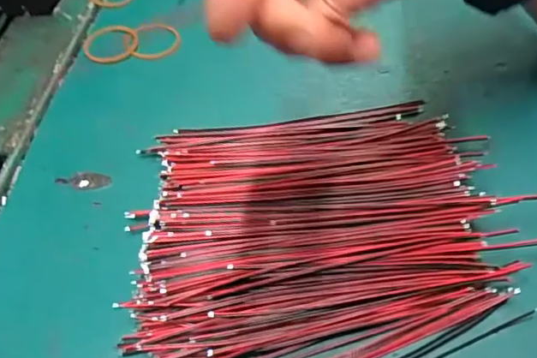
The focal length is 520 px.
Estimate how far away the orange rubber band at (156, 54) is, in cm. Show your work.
Edge pixels: (135, 40), (181, 40)
True size ≈ 2.7 cm
Apparent size = 181 − 135 = 46 px
Depth = focal length × true size / apparent size = 520 × 2.7 / 46 = 30.5 cm
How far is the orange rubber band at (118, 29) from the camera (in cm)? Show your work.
Edge pixels: (82, 44), (138, 44)
True size ≈ 3.3 cm
Apparent size = 138 − 82 = 56 px
Depth = focal length × true size / apparent size = 520 × 3.3 / 56 = 30.6 cm
